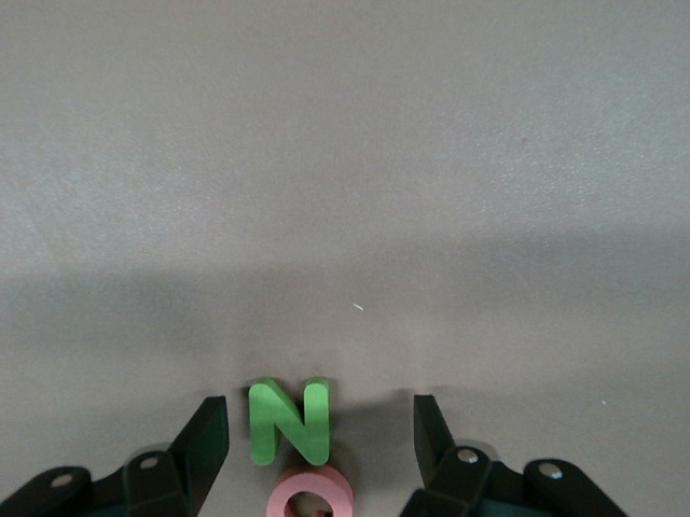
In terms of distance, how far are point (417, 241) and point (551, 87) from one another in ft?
0.247

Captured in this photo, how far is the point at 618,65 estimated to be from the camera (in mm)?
152

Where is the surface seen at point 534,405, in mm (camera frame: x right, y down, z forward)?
(72, 56, 161)

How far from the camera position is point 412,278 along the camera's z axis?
15.9 centimetres

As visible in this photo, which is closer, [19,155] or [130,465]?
[130,465]

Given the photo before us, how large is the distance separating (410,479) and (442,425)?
0.050 meters

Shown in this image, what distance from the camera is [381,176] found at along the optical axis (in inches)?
6.16

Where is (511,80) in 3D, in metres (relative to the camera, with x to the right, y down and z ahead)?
(0.061, -0.067, 0.153)

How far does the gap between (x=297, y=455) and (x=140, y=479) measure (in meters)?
0.074

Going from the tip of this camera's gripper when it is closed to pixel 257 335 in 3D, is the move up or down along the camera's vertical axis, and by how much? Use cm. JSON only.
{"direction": "up", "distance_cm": 3.1}

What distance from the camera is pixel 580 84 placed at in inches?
6.02

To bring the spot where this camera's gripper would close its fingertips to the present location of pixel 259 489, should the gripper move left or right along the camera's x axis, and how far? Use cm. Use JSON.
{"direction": "left", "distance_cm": 2.4}

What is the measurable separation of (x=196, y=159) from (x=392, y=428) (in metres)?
0.128

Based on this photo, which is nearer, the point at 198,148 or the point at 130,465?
the point at 130,465

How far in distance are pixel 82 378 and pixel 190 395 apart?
44 mm

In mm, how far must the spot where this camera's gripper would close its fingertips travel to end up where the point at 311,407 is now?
9

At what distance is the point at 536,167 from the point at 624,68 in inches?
1.89

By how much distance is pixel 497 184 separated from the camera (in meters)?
0.156

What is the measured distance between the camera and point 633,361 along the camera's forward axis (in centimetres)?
15.9

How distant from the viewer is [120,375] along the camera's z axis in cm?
16.4

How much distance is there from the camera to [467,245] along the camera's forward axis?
0.157 metres

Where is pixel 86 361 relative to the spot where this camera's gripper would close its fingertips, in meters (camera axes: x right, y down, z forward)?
(-0.093, -0.020, 0.000)

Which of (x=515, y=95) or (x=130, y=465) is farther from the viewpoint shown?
(x=515, y=95)

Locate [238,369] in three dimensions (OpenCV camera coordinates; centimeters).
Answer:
(-4.2, 4.3, 16.3)

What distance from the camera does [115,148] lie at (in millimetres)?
158
